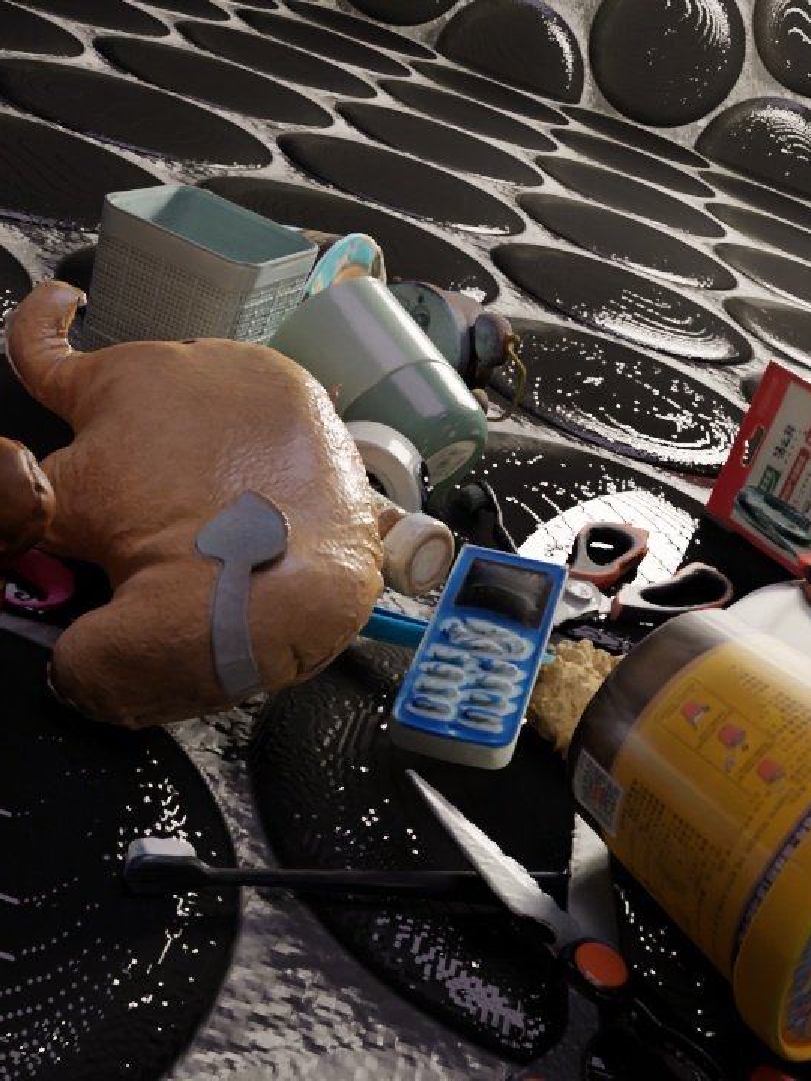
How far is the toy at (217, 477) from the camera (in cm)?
55.3
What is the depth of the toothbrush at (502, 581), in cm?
71.4
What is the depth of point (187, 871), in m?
0.467
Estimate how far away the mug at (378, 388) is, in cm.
75.0
